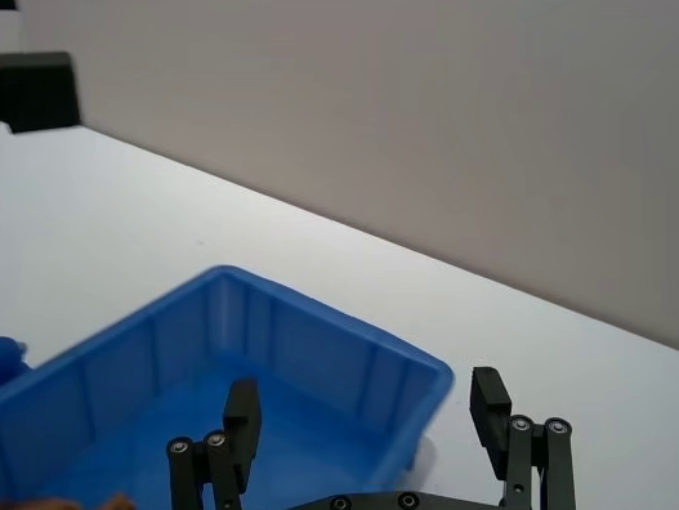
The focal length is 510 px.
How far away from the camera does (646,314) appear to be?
0.458 metres

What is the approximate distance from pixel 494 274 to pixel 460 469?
24.7 centimetres

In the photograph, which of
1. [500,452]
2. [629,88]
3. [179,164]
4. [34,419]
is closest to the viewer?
[500,452]

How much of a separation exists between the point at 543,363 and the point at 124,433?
1.042 feet

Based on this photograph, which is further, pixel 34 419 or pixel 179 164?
pixel 179 164

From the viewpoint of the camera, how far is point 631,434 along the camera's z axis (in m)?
0.359

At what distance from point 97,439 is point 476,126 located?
39.6cm

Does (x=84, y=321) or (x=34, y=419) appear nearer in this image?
(x=34, y=419)

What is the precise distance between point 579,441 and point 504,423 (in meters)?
0.243

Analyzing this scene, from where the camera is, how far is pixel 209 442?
0.149 metres

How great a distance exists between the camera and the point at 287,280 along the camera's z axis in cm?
47.5

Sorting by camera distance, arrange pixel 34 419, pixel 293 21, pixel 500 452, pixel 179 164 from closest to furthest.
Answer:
pixel 500 452, pixel 34 419, pixel 293 21, pixel 179 164

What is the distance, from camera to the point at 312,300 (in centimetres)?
33.1

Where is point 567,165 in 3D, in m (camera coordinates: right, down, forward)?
(0.203, -0.080, 0.445)

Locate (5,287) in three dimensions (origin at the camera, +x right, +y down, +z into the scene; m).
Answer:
(-0.277, 0.027, 0.424)

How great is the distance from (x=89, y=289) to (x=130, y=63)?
0.373m

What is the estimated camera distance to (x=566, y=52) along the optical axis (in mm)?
413

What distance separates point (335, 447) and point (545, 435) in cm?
19.5

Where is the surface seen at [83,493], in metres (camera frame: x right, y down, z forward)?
(-0.137, 0.128, 0.272)

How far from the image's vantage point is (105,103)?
731 millimetres

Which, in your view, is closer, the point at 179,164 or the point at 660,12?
the point at 660,12

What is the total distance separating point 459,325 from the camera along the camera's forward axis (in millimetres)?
448

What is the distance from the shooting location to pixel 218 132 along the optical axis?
2.104ft
